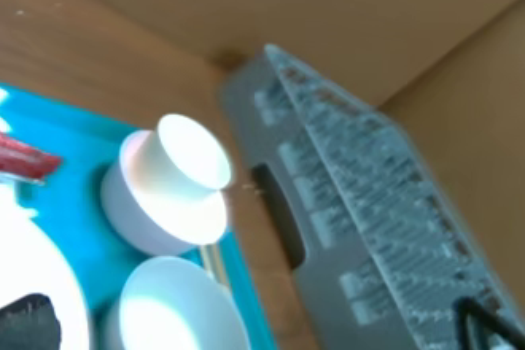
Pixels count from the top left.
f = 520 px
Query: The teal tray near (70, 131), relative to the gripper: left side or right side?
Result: Left.
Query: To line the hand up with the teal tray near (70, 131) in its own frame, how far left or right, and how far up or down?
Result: Left 21.4cm and down 12.7cm.
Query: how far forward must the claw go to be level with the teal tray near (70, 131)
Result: 35.0cm.
